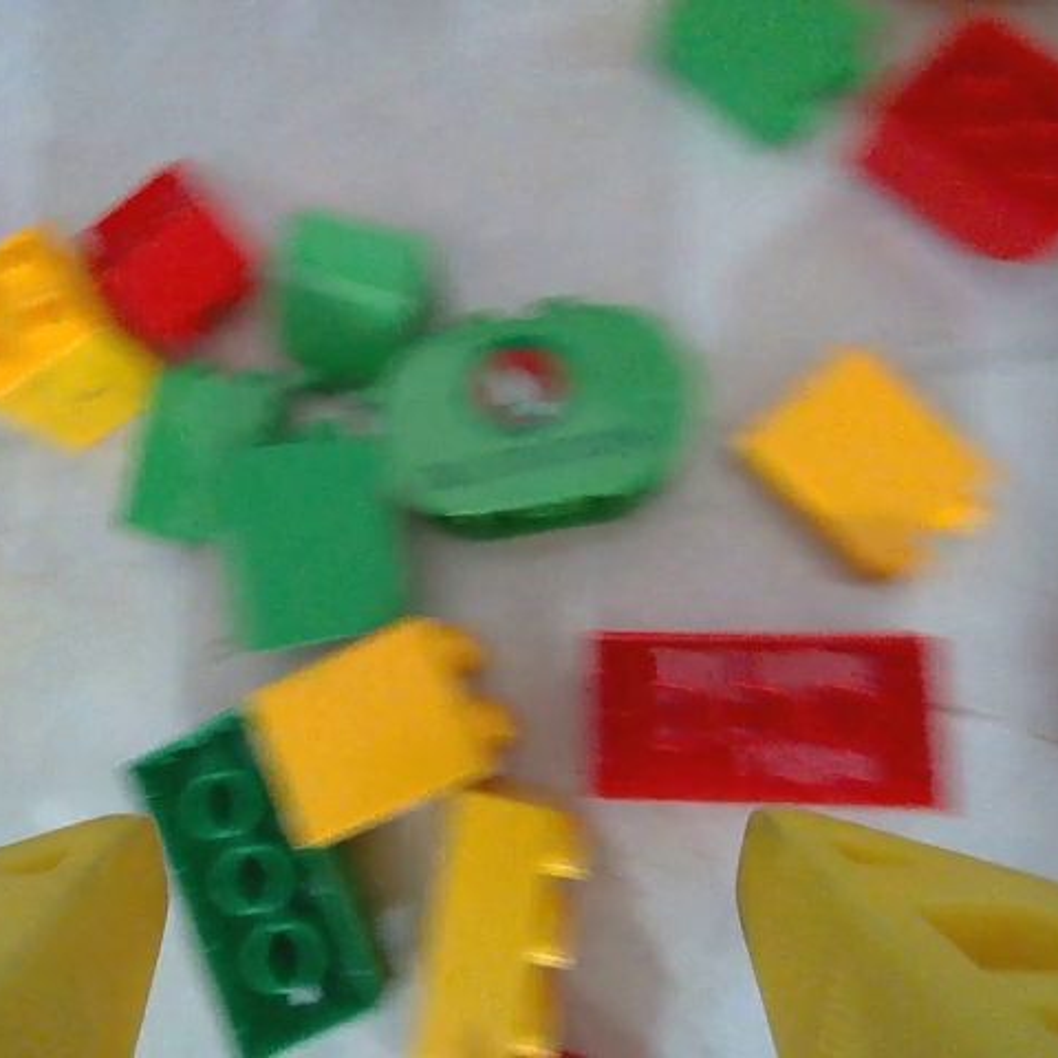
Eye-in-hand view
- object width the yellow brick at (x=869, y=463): 3.8cm.
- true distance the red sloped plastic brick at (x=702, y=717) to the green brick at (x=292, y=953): 9.3cm.
